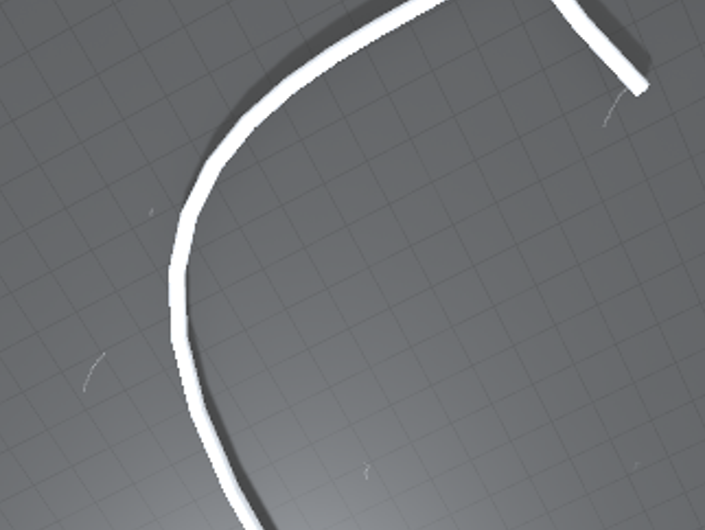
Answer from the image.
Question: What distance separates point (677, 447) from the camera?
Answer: In this image, the depth of point (677, 447) is roughly 22.5 centimeters.

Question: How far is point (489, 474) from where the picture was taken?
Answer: The camera is separated from point (489, 474) by 22.9 centimeters.

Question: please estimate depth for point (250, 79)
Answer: Along the camera's viewing axis, point (250, 79) is 20.4 centimeters out.

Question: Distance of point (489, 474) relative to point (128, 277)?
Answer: From point (128, 277) to point (489, 474) it is 13.7 centimeters.

